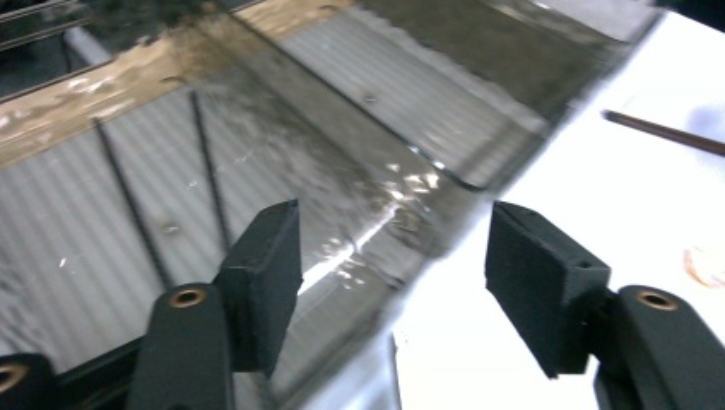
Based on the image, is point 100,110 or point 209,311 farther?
point 100,110

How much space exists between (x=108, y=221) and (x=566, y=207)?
0.304m

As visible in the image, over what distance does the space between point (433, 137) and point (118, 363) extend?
10.14 inches

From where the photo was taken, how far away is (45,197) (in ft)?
0.756

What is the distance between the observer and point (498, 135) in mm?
295

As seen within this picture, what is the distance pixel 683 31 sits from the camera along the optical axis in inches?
16.07

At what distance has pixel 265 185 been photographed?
24.9 cm

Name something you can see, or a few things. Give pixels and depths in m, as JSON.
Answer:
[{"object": "chopsticks", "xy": [132, 205], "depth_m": 0.233}]

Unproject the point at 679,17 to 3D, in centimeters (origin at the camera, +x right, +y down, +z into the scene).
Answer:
(36.4, -21.5, 42.3)

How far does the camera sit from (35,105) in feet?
0.803

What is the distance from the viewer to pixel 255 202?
0.790 feet

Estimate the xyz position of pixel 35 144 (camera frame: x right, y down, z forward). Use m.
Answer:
(-0.223, -0.041, 0.251)

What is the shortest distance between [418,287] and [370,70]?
7.77 inches

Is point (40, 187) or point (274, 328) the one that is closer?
point (274, 328)

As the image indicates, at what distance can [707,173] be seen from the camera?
0.296 meters

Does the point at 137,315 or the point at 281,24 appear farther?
the point at 281,24

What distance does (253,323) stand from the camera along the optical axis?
0.230 feet

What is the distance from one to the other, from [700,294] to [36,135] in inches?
17.83
